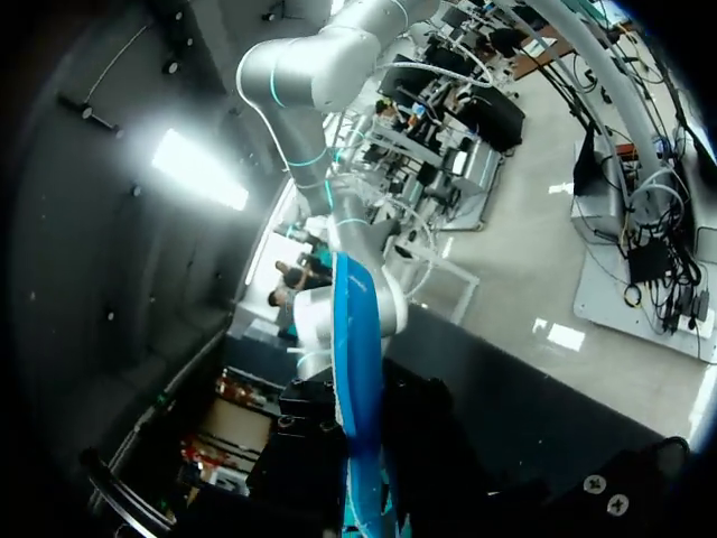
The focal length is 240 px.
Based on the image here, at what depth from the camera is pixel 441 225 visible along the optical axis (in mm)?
2092

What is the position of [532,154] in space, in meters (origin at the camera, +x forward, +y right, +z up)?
(1.244, 1.233, 0.888)

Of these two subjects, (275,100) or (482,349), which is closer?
(275,100)

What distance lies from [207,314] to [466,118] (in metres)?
5.27

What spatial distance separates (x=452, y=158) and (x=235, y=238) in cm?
415.3

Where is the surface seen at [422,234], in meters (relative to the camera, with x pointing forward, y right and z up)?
(2.607, 0.659, 0.457)

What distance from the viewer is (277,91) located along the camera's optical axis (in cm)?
23.1

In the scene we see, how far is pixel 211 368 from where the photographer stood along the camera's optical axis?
3.76 meters

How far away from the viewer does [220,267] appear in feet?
13.74

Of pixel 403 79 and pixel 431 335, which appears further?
pixel 403 79

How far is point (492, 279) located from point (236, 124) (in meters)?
3.40

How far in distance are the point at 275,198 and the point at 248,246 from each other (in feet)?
3.51

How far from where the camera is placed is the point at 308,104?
0.25 metres

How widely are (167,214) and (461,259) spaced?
330.4 cm

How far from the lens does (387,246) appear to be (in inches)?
50.27

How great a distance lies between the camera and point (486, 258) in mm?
1462

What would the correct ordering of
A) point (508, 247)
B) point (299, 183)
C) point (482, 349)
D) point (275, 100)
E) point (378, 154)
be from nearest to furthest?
point (275, 100), point (482, 349), point (299, 183), point (508, 247), point (378, 154)

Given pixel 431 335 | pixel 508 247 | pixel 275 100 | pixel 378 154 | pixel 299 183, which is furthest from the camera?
pixel 378 154

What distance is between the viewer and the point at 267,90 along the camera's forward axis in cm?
23.0

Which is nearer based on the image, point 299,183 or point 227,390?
point 299,183

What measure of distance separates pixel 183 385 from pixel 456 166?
5.07 metres

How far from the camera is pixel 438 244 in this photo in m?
2.17

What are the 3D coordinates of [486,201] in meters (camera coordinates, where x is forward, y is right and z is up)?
(1.586, 0.936, 0.567)
